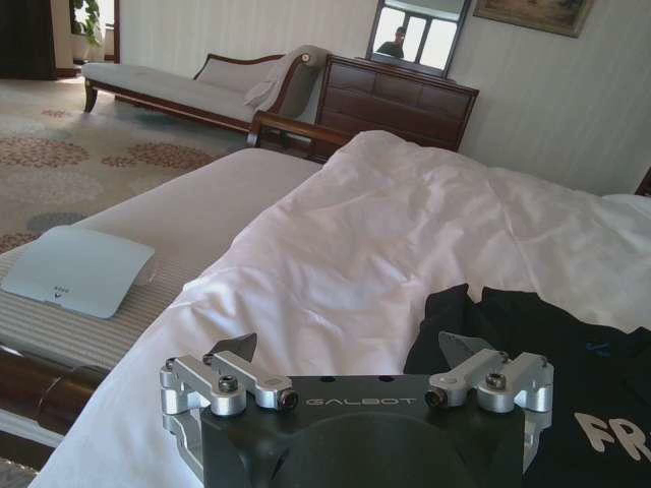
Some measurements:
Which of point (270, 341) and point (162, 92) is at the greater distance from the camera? Point (162, 92)
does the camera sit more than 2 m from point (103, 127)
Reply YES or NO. YES
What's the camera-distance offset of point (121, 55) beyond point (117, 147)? About 1.09 m
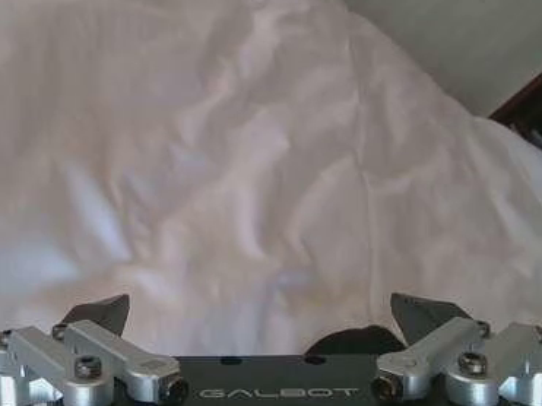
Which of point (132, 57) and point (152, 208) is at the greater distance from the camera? Point (132, 57)
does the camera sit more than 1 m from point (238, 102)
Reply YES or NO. NO
